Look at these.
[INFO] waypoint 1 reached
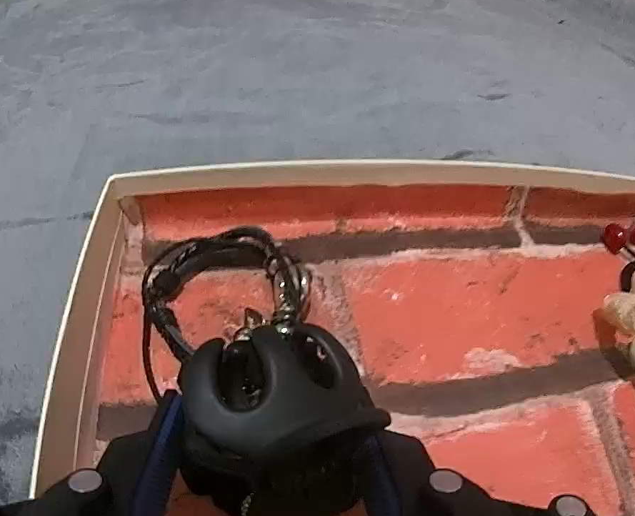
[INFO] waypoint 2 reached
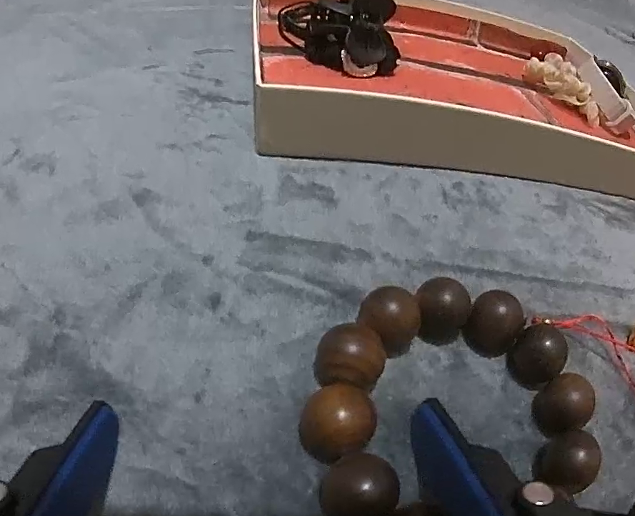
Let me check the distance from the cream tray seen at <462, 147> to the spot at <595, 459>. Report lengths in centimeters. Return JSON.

{"value_cm": 14.1}

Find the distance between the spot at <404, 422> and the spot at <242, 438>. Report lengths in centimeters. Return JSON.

{"value_cm": 4.5}

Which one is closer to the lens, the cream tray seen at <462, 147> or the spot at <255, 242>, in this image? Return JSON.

{"value": "spot at <255, 242>"}

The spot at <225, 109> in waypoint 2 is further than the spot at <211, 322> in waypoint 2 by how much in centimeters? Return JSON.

{"value_cm": 8.3}

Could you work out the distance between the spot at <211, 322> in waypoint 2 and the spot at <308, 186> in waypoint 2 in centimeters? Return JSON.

{"value_cm": 7.4}

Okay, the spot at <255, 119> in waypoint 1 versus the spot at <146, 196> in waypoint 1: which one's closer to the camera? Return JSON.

{"value": "spot at <146, 196> in waypoint 1"}

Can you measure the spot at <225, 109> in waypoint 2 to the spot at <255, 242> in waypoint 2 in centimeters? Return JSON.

{"value_cm": 9.5}

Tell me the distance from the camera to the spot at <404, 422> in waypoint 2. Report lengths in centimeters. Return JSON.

{"value_cm": 11.8}

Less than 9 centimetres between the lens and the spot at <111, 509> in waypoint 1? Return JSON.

{"value": true}

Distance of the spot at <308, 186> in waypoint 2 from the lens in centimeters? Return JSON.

{"value_cm": 17.8}

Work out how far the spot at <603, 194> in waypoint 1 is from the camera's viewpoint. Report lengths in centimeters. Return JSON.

{"value_cm": 22.6}

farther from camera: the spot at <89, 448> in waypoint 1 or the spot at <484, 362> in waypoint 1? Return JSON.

{"value": "spot at <484, 362> in waypoint 1"}

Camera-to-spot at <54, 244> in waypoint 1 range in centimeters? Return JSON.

{"value_cm": 19.1}

